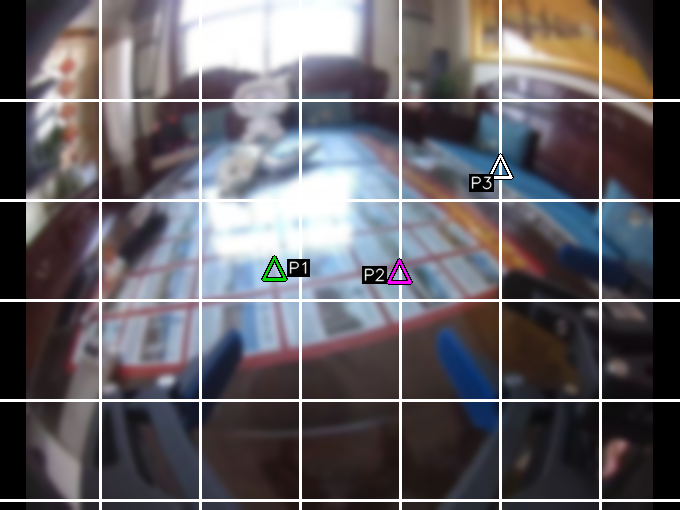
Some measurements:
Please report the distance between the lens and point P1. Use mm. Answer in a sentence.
The depth is 287 millimetres.

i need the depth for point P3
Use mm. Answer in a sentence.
The camera is 1085 millimetres from point P3.

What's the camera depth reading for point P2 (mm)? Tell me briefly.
About 287 millimetres from the camera.

